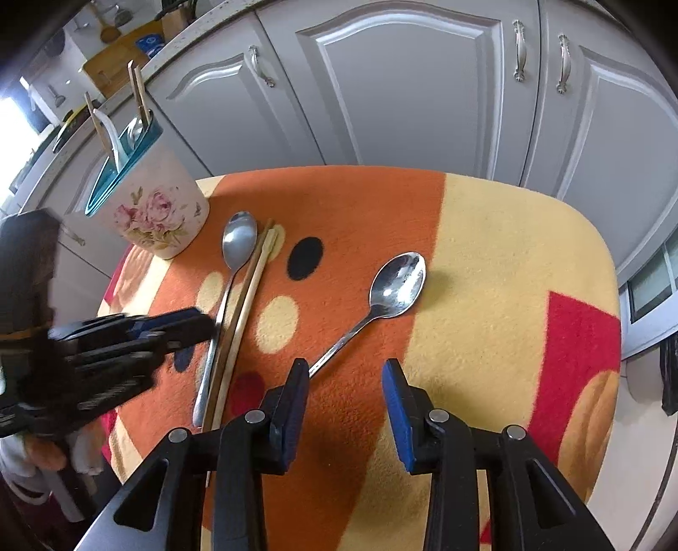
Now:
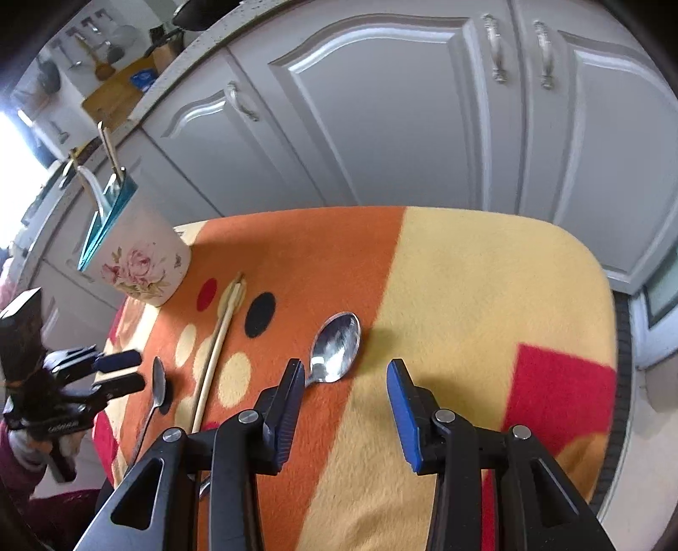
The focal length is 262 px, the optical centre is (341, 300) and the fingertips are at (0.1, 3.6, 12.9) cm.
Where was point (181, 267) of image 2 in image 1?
[200, 216]
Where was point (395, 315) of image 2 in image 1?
[447, 261]
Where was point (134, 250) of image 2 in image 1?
[156, 192]
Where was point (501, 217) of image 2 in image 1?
[528, 192]
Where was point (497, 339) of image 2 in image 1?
[532, 287]
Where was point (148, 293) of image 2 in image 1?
[162, 243]
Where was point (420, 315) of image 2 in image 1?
[469, 263]
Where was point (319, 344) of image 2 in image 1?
[379, 283]
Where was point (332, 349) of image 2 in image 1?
[396, 285]
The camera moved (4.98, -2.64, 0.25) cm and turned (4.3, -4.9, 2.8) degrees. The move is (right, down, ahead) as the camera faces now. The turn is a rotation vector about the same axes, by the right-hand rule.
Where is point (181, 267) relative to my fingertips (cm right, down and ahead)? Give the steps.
Match in image 1: (200, 216)
Lens distortion: too large to triangulate
Depth ≈ 26.2 cm
Right of the camera ≈ -18.6 cm
Down from the camera ≈ -3.9 cm
From the fingertips = (right, down, depth) − fingertips = (-18.6, -3.9, 26.2) − (0.1, 3.6, 12.9) = (-18.7, -7.5, 13.3) cm
Between the fingers? no
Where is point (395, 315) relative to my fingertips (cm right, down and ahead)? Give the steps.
Match in image 1: (447, 261)
Lens distortion: too large to triangulate
Depth ≈ 15.1 cm
Right of the camera = (x − centre x) × depth ÷ focal length = (395 − 341) × 15.1 ÷ 262 = 3.1 cm
Down from the camera = (y − centre y) × depth ÷ focal length = (315 − 300) × 15.1 ÷ 262 = 0.9 cm
From the fingertips = (right, down, depth) − fingertips = (3.1, 0.9, 15.1) − (0.1, 3.6, 12.9) = (3.0, -2.7, 2.2) cm
Between the fingers? no
